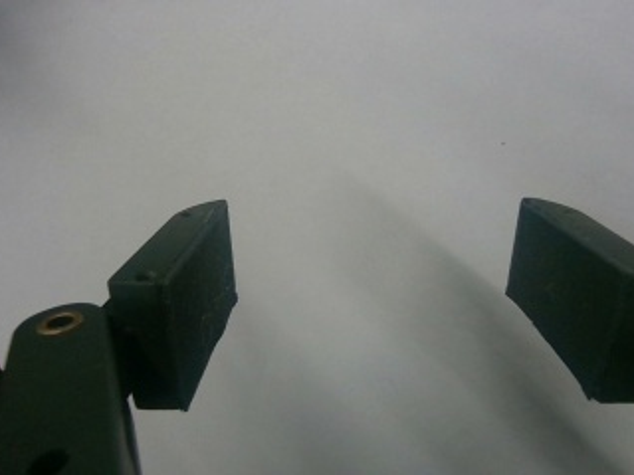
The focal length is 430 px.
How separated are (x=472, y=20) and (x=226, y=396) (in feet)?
0.553

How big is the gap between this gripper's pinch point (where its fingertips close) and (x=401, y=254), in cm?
3.2

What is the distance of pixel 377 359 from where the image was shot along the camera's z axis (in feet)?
0.429

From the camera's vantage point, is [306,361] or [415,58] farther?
[415,58]

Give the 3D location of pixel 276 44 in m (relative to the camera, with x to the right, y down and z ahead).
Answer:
(-0.018, -0.088, 0.198)

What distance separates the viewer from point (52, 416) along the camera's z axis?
0.055m

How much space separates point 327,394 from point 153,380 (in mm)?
68

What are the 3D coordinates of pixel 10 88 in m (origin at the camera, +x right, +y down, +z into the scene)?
(-0.174, -0.085, 0.254)

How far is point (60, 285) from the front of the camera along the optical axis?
186 mm

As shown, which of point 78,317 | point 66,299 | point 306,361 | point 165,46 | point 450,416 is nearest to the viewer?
point 78,317

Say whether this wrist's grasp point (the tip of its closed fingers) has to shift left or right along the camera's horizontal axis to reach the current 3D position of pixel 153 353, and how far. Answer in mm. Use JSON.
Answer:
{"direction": "left", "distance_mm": 43}

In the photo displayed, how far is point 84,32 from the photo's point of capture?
253 mm

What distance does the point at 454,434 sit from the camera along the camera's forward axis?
0.116 metres

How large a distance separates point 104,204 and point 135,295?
14.2 centimetres

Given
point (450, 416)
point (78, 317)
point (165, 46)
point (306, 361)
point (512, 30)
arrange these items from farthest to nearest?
point (165, 46)
point (512, 30)
point (306, 361)
point (450, 416)
point (78, 317)

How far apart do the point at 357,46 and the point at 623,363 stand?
0.511 ft

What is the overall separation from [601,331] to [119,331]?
0.082 metres

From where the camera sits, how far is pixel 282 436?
0.132 m

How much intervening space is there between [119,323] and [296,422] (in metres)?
0.077

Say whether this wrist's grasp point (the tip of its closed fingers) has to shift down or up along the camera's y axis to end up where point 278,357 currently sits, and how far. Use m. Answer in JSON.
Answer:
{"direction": "down", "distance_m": 0.033}

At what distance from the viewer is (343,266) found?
0.146 metres

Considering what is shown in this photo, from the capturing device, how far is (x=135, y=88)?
21.8cm

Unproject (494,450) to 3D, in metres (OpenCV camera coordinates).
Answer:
(0.047, 0.057, 0.111)

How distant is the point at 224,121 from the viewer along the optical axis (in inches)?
7.47

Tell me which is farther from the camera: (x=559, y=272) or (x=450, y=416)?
(x=450, y=416)

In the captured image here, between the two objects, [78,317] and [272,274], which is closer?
[78,317]

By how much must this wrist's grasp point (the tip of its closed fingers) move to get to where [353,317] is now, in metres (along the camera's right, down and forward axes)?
(-0.004, 0.019, 0.027)
